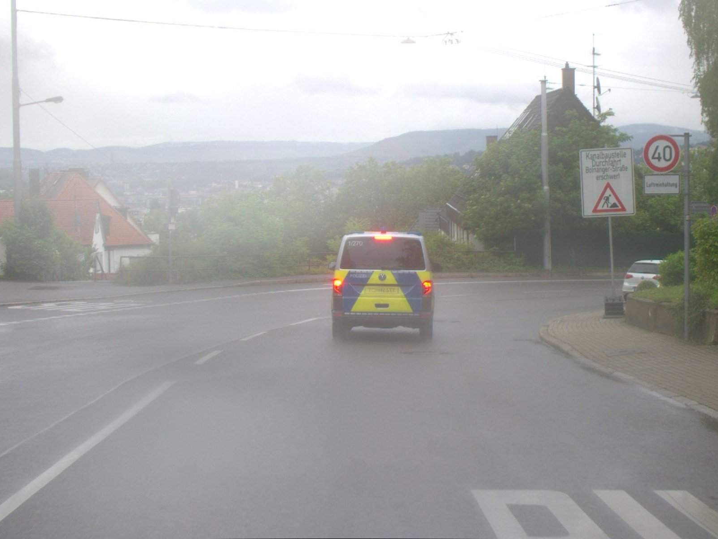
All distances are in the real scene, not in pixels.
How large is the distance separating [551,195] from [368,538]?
60.3m

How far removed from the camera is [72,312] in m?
34.0

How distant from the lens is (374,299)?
87.9ft

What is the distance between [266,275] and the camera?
52.3 metres

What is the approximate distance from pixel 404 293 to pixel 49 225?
3001 centimetres

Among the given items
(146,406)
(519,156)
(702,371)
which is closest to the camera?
(146,406)

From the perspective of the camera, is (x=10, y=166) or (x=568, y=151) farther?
(x=568, y=151)

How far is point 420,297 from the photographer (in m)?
27.0

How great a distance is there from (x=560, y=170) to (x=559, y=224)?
7.92 ft

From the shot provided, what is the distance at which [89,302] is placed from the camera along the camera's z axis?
38.1 m

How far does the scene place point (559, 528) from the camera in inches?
334

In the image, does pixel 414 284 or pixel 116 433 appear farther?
pixel 414 284

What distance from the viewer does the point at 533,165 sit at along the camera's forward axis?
2726 inches

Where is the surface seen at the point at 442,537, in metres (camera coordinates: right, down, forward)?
(0.44, 1.41, 8.16)

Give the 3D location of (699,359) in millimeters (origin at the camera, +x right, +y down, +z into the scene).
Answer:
(4518, 1177, 20462)

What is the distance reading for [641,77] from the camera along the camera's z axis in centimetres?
2400

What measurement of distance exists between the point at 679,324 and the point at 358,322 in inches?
217

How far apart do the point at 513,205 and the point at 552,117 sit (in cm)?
606

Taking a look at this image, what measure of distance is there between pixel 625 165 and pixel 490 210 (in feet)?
108

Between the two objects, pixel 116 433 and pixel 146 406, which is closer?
pixel 116 433

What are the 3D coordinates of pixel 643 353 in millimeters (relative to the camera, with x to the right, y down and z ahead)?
(4081, 1190, 22119)

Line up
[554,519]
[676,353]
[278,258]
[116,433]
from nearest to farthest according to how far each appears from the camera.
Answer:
[554,519]
[116,433]
[676,353]
[278,258]

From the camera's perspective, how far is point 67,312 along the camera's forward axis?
113 feet
